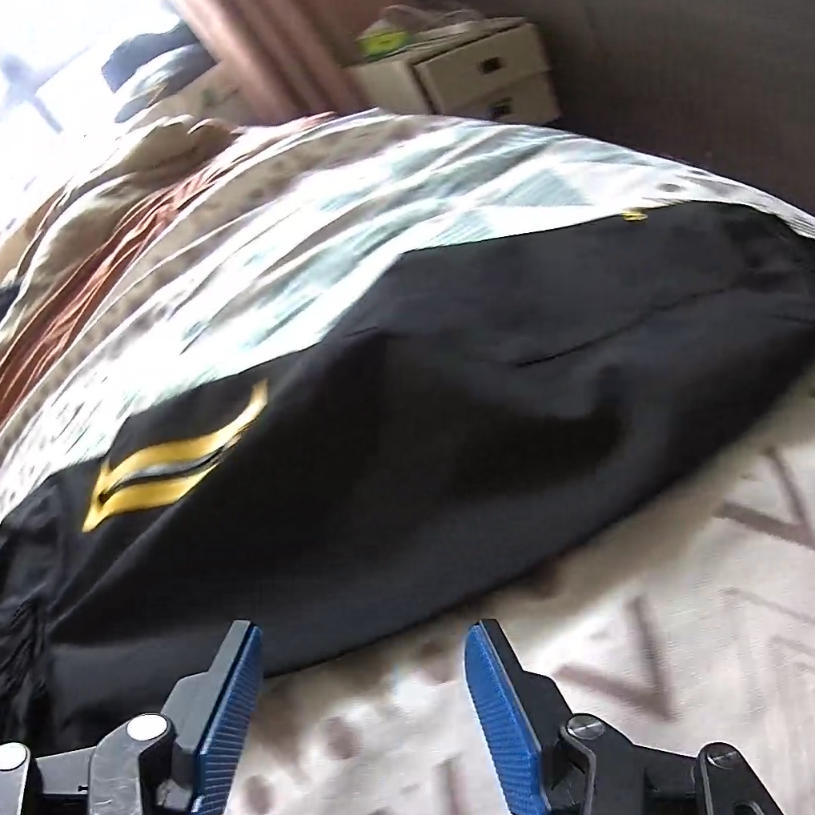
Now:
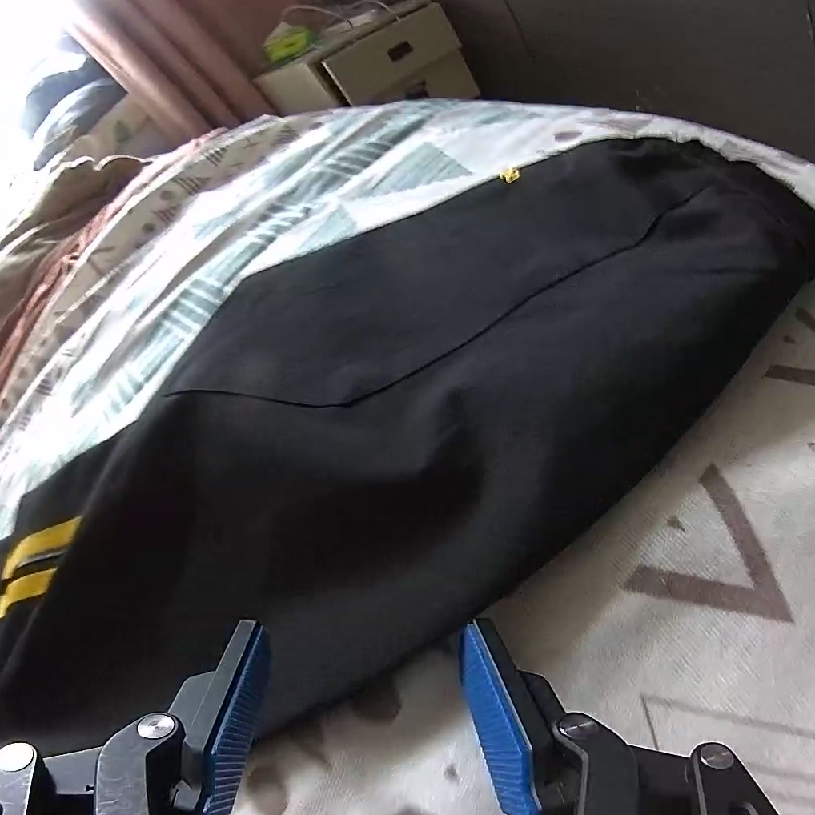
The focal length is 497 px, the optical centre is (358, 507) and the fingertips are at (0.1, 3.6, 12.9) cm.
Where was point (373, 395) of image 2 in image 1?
[539, 362]
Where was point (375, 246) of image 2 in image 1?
[522, 249]
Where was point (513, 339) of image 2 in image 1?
[641, 339]
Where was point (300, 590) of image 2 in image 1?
[471, 499]
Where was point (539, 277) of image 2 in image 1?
[661, 298]
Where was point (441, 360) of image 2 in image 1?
[593, 344]
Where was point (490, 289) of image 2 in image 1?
[620, 301]
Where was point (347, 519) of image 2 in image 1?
[522, 446]
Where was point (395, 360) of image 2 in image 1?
[556, 339]
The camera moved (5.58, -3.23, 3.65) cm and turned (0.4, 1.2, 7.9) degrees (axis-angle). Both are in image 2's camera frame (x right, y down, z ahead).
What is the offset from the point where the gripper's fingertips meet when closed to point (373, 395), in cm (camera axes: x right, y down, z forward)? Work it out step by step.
Match in image 1: (539, 362)
Lens distortion: too large to triangulate
Depth by eye ≈ 15.1 cm
Right of the camera = (x − centre x) × depth ÷ focal length = (373 − 358) × 15.1 ÷ 497 = 0.5 cm
Down from the camera = (y − centre y) × depth ÷ focal length = (395 − 507) × 15.1 ÷ 497 = -3.4 cm
From the fingertips = (right, down, depth) − fingertips = (0.5, -3.4, 15.1) − (0.1, 3.6, 12.9) = (0.4, -7.0, 2.2) cm
Between the fingers? no
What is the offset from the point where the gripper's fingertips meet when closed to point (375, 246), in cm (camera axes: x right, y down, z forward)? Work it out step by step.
Match in image 1: (522, 249)
Lens distortion: too large to triangulate
Depth by eye ≈ 19.4 cm
Right of the camera ≈ 0.7 cm
Down from the camera ≈ -11.3 cm
From the fingertips = (right, down, depth) − fingertips = (0.7, -11.3, 19.4) − (0.1, 3.6, 12.9) = (0.6, -14.9, 6.5) cm
Between the fingers? no
